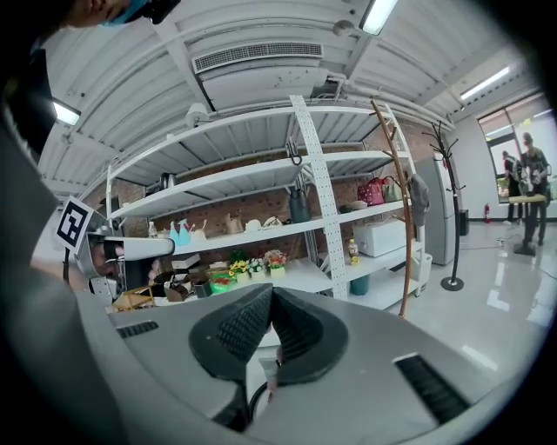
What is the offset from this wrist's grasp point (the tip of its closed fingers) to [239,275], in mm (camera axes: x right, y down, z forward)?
(-297, 394, 957)

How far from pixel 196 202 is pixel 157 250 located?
1.330 metres

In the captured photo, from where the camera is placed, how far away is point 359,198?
110.0 cm

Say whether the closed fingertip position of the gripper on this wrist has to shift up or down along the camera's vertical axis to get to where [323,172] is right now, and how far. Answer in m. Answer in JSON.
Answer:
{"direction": "up", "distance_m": 0.380}

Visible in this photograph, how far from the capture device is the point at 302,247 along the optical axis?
1474 millimetres

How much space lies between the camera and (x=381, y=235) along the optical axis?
90.3 centimetres

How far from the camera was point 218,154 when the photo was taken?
1202mm

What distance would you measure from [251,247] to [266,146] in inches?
43.99

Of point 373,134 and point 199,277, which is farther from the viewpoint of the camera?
point 373,134

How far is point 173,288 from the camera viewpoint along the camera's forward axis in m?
0.799

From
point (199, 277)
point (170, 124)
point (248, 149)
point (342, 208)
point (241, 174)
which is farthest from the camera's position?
point (170, 124)

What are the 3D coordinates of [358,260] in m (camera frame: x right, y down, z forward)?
(0.641, 0.292, 0.909)

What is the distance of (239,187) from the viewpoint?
1.170m

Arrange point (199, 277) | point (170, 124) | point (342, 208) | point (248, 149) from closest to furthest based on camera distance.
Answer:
1. point (342, 208)
2. point (199, 277)
3. point (248, 149)
4. point (170, 124)

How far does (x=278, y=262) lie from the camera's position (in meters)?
1.016

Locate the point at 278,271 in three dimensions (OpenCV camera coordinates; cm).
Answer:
(2.1, 40.2, 104.8)

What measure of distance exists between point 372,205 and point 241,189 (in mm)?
1213

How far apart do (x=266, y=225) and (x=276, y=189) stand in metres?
0.657

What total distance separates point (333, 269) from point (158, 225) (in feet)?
6.752

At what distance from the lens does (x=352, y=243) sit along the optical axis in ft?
3.009

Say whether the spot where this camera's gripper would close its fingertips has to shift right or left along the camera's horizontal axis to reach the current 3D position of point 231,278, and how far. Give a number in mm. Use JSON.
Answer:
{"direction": "left", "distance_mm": 378}

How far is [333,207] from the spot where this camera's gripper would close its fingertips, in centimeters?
81.3

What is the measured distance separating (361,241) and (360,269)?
0.318 m

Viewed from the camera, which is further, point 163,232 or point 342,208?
point 163,232

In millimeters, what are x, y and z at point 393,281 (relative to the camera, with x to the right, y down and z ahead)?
(1283, 635, 1079)

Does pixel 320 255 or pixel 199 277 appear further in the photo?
pixel 320 255

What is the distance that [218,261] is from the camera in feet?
4.768
